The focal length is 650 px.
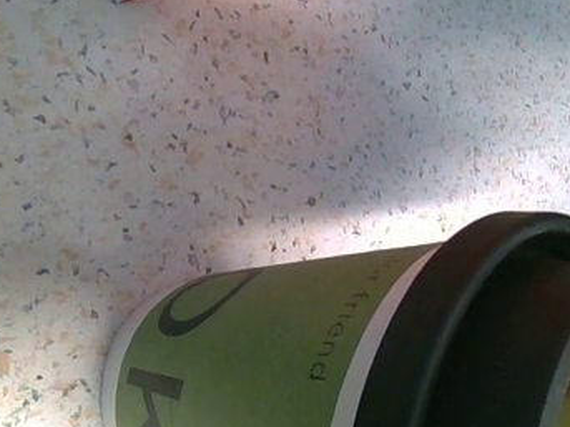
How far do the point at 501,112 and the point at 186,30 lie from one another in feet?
0.565

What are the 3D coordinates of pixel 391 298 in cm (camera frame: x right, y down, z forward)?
(1.6, 1.2, 9.4)

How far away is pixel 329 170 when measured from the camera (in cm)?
22.8

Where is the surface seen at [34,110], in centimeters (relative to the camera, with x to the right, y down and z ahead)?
(-6.0, -2.4, 16.3)

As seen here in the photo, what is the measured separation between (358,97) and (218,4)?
0.208ft

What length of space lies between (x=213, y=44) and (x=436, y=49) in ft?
0.371

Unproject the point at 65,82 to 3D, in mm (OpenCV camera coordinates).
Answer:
(-54, -32, 168)

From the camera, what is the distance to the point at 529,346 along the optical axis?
0.257 ft

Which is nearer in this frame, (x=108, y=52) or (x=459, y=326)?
(x=459, y=326)

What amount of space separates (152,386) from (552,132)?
0.903 ft

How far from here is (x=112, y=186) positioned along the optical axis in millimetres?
175

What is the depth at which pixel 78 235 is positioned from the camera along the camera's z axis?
168mm

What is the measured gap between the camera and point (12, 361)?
15.5 centimetres

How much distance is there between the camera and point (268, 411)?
0.332 ft

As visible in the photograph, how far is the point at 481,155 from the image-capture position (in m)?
0.293

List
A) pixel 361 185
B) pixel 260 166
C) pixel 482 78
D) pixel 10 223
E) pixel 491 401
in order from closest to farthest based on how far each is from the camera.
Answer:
pixel 491 401 → pixel 10 223 → pixel 260 166 → pixel 361 185 → pixel 482 78

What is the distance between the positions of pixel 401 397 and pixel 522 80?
0.276 meters

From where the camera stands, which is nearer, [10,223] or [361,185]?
[10,223]

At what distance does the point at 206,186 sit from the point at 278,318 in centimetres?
8.7

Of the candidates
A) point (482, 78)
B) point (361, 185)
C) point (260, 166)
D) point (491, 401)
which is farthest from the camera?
point (482, 78)

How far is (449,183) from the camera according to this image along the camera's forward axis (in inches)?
10.86

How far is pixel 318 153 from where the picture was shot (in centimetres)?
22.5
